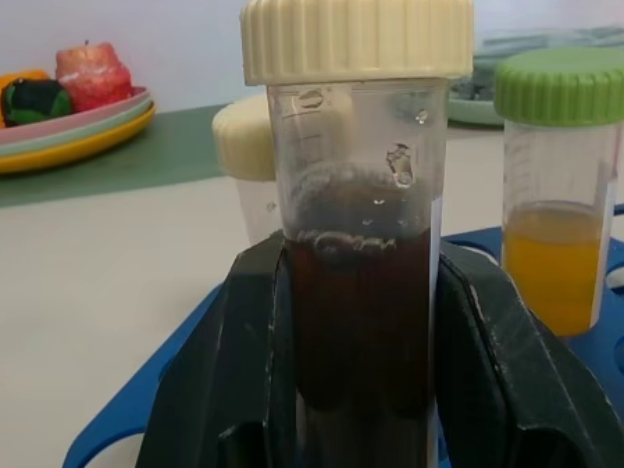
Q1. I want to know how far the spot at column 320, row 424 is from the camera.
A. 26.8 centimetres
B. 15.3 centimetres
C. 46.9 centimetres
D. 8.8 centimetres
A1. D. 8.8 centimetres

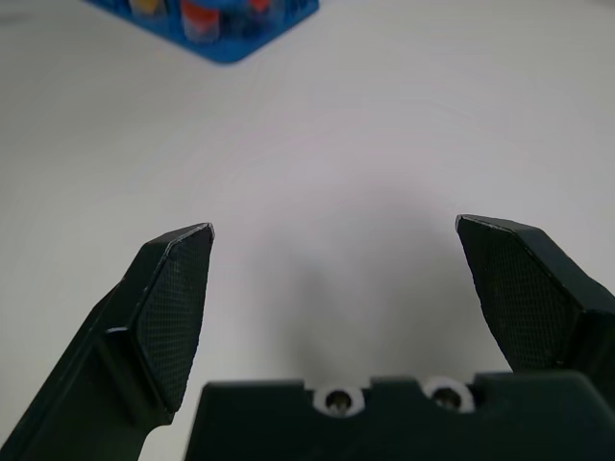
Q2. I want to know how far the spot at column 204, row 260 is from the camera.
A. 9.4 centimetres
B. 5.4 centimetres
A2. A. 9.4 centimetres

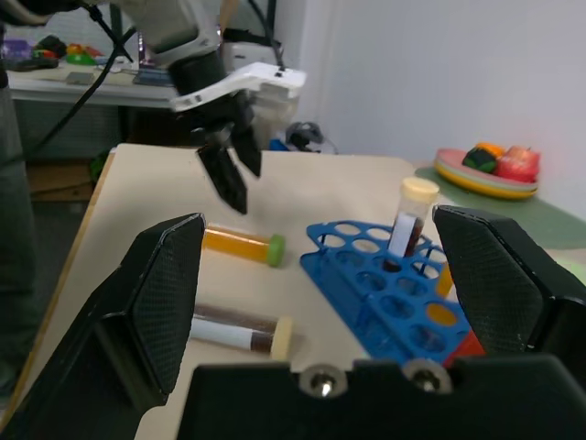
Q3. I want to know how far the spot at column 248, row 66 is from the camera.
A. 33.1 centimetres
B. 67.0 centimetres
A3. A. 33.1 centimetres

